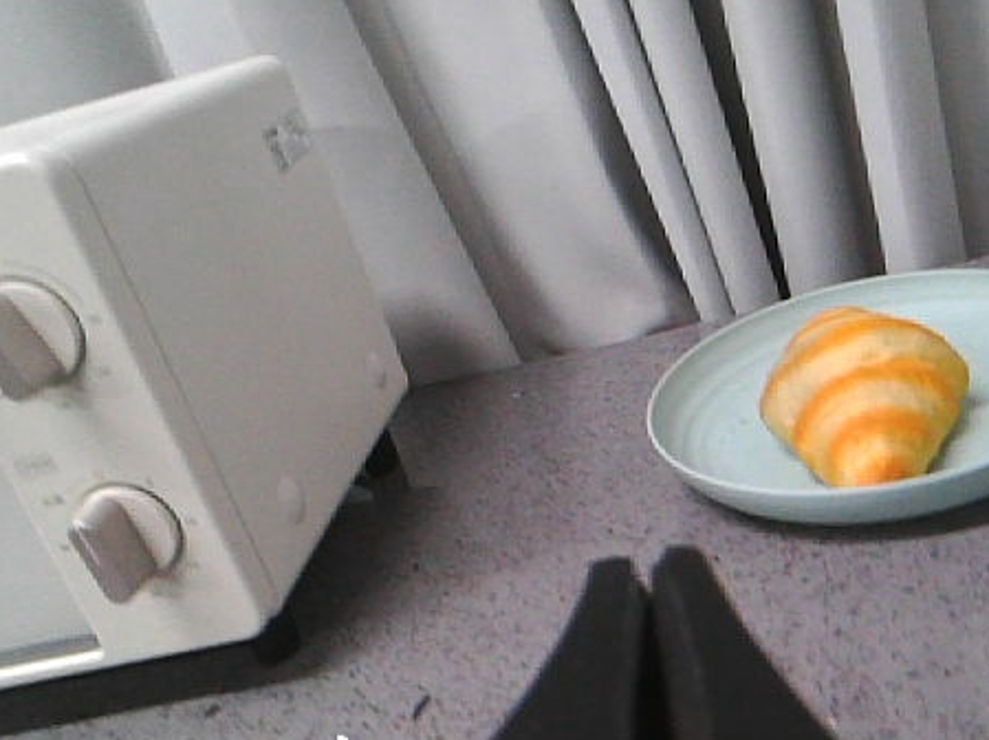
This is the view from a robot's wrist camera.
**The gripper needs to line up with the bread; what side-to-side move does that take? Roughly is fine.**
Right by 0.08m.

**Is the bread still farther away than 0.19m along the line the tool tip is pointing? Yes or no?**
Yes.

